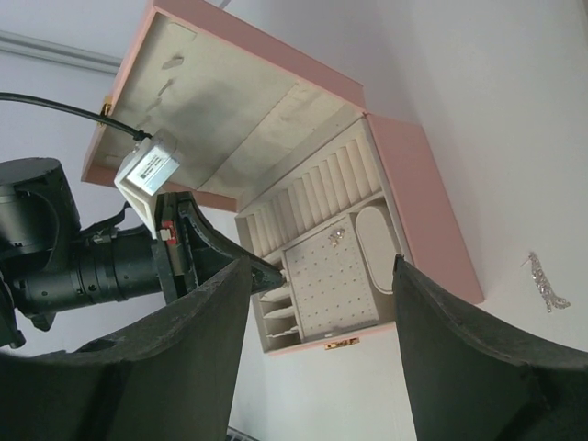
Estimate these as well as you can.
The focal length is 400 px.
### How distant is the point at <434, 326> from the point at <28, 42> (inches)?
36.5 inches

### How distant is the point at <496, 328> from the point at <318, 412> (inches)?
18.6 inches

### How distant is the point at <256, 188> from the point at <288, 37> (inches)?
8.9 inches

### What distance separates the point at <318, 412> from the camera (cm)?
49.9 centimetres

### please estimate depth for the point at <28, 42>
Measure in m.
0.770 metres

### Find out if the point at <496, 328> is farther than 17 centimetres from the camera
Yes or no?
no

